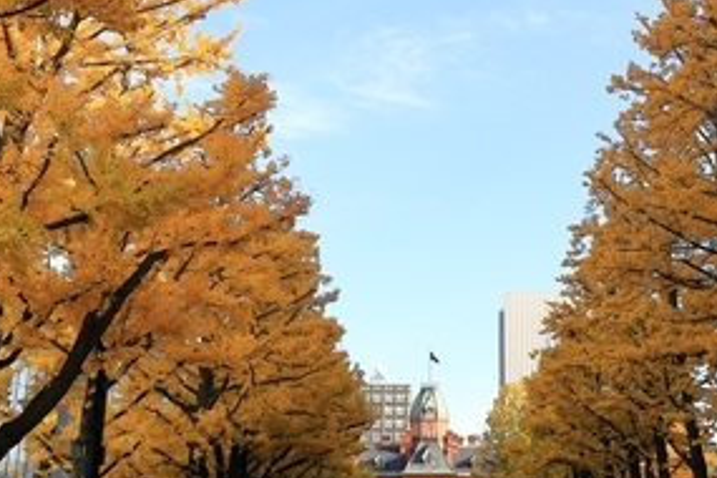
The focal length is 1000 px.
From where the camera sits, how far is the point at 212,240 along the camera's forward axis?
13853mm

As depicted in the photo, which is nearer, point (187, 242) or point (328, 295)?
point (187, 242)

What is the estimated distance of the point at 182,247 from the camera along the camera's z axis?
45.2ft

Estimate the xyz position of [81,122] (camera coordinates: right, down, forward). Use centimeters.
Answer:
(-309, -133, 1154)

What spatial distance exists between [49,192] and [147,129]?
230cm

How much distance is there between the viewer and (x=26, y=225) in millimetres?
9876

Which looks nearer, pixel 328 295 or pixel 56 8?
pixel 56 8

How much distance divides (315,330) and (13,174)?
44.8ft

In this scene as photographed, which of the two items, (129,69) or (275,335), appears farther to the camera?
(275,335)

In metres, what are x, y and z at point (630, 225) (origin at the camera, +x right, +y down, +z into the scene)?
(4.85, -0.25, 17.41)

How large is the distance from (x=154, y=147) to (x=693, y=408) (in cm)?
1424

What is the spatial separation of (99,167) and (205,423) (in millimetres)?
12084

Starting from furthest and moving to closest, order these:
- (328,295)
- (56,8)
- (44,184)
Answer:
(328,295)
(44,184)
(56,8)

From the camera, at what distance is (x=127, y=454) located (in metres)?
26.1

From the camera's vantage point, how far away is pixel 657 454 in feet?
94.8

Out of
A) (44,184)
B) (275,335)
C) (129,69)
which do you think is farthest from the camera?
(275,335)

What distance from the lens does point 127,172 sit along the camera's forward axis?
36.1 feet

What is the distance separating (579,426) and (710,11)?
20480 millimetres

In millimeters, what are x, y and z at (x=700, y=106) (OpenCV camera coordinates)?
(5232, -2018, 14781)

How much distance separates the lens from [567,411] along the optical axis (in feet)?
104

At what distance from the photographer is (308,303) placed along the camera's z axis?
1209 inches

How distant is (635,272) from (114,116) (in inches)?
330

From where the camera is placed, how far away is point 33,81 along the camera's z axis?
39.2ft
